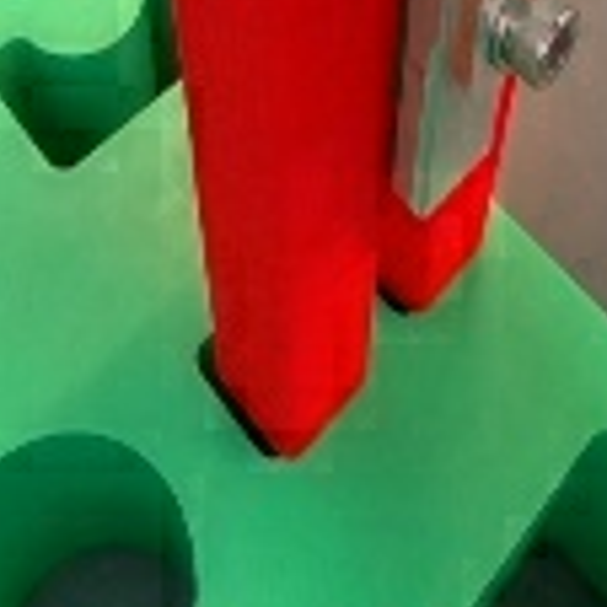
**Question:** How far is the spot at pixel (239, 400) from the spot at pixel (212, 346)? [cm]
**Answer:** Around 1.6cm

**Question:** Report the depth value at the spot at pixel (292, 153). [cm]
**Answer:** Around 12.1cm

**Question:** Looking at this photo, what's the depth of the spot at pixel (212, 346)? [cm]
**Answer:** Around 18.7cm

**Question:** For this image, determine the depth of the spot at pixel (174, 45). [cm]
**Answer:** Around 26.0cm

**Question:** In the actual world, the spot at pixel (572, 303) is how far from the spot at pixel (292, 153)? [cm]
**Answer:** Around 9.5cm

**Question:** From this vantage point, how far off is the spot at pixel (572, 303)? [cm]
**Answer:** Around 19.1cm

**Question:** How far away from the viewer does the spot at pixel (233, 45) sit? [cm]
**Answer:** Around 11.4cm

